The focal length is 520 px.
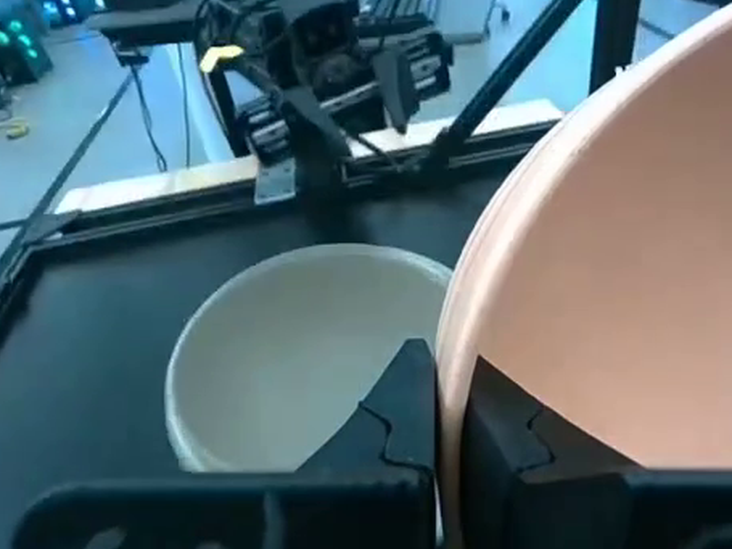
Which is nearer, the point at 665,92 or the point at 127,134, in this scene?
the point at 665,92

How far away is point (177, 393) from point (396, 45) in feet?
1.035

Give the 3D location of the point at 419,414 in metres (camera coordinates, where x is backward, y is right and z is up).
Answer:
(-0.072, 0.007, -0.019)

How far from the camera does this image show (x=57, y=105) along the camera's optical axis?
12.487ft

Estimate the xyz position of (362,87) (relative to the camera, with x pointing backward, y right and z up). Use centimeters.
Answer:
(-44.2, -0.2, 15.8)

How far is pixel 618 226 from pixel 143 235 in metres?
0.637

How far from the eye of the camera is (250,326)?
11.53 inches

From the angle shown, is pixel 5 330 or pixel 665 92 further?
pixel 5 330

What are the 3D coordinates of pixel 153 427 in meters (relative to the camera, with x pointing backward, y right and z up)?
(-0.432, -0.174, -0.125)

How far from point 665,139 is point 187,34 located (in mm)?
1083

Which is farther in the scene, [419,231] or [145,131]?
[145,131]

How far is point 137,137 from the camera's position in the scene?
3115 mm

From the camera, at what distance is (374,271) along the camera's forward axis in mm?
304

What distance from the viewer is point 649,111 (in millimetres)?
98

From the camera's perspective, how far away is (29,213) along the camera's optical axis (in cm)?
265.1

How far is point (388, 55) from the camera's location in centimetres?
41.4

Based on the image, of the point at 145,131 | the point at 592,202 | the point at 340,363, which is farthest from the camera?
the point at 145,131

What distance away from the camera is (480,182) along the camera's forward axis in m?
0.627

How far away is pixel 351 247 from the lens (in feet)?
1.019

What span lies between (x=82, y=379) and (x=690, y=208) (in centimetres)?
51.3

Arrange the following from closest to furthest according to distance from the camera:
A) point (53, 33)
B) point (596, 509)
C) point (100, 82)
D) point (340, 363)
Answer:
point (596, 509)
point (340, 363)
point (100, 82)
point (53, 33)

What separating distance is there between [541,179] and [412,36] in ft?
1.275

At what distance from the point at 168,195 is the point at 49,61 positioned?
4958mm
